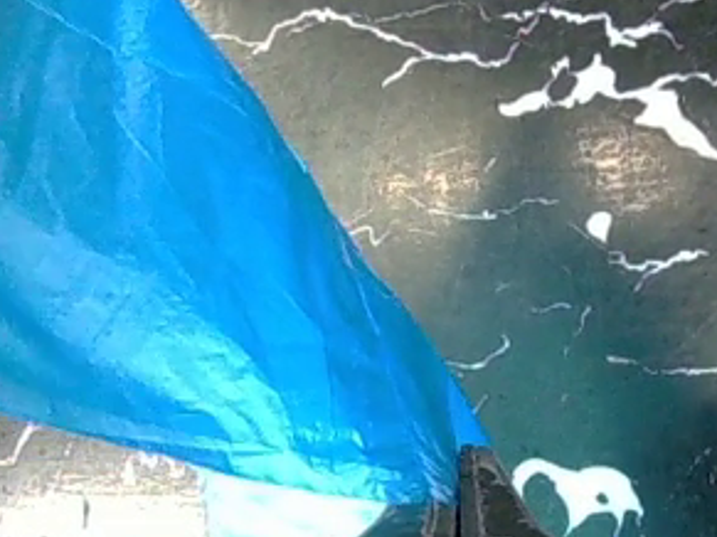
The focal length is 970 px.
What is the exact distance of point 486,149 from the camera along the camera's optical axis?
217mm

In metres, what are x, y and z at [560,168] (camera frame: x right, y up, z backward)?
(0.044, 0.021, -0.207)

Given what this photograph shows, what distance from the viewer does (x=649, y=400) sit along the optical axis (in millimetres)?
190

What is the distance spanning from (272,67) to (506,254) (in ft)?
0.27

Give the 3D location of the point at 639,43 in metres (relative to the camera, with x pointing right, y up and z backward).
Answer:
(0.059, 0.047, -0.201)

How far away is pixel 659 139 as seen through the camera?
7.71 inches

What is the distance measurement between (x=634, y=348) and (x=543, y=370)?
2.0 centimetres

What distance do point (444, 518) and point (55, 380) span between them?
0.05 metres

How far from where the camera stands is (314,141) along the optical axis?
0.797 feet

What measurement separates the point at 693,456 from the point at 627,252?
4.4 centimetres

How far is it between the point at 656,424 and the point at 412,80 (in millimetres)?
98

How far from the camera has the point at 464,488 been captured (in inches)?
4.98

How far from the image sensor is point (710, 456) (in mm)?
181

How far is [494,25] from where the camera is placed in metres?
0.22

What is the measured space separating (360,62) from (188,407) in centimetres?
13.3

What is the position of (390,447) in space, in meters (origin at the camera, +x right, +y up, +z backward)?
(0.005, -0.025, -0.132)

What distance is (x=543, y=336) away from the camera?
0.20 m

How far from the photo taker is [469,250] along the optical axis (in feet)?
0.71
